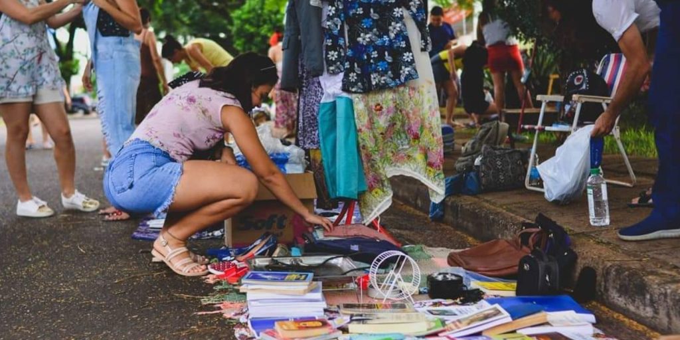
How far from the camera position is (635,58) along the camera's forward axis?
403cm

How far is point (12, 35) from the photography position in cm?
536

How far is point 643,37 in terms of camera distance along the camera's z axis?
488 centimetres

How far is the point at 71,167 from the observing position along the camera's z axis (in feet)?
18.8

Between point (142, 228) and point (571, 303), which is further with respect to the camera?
point (142, 228)

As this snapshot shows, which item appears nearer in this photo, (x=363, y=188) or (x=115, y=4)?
(x=363, y=188)

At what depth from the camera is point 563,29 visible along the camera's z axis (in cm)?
561

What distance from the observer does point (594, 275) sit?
10.5ft

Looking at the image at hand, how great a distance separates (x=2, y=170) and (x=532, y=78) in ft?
23.4

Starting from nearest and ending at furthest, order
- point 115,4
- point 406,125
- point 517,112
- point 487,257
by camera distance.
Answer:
point 487,257 → point 406,125 → point 115,4 → point 517,112

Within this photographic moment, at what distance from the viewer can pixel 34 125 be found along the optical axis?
15484mm

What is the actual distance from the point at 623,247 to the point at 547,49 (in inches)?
227

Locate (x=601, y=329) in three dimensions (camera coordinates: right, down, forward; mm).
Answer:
(1034, 629, 2873)

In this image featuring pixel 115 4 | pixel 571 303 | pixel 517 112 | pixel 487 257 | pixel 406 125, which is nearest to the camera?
pixel 571 303

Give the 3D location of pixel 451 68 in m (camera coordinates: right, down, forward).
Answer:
(1.60, -1.46, 10.41)

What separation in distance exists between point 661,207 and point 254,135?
6.58ft

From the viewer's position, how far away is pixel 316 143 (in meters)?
4.48

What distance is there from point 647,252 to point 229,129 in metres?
2.10

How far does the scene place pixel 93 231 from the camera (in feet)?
16.3

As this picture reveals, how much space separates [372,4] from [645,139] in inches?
174

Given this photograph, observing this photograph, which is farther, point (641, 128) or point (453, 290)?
point (641, 128)

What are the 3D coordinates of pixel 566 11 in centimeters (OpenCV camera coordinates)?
(170, -119, 545)

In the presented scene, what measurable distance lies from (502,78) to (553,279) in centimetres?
678
